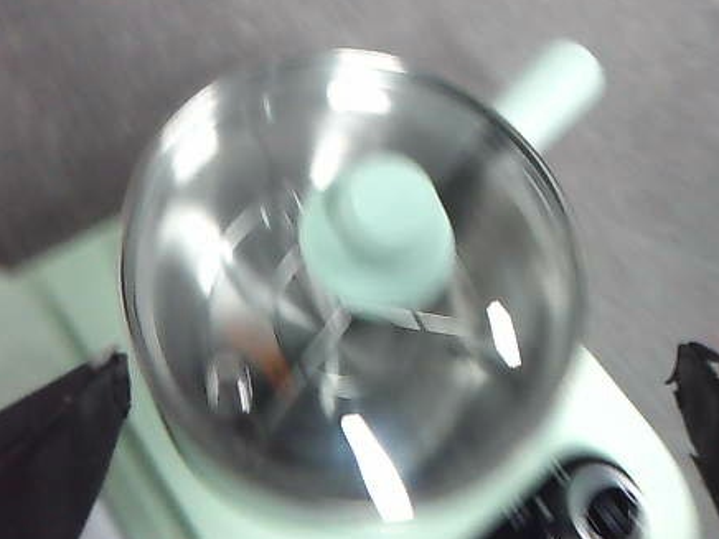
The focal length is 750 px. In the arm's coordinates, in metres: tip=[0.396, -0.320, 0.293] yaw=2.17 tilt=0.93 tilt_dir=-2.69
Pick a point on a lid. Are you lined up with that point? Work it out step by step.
Lid: pixel (352, 281)
Where the gripper would land if it went straight down: (335, 496)
Offset right in the picture ≈ 0.000 m
Offset up in the picture ≈ 0.057 m
Picture right, in the arm's axes = (cos(yaw), sin(yaw)) = (cos(2.17), sin(2.17)) = (-0.564, 0.826)
Picture up, in the arm's axes = (-sin(yaw), cos(yaw)) = (-0.826, -0.564)
Move = offset right * picture right + offset up * picture up = 0.000 * (-0.564, 0.826) + 0.057 * (-0.826, -0.564) = (-0.047, -0.032) m
Goal = tip + move = (0.396, -0.320) + (-0.047, -0.032) = (0.349, -0.352) m
Distance to move = sqrt((-0.047)^2 + (-0.032)^2) = 0.057 m
Lined up (within 0.02 m)? 0.057 >= 0.02, so no
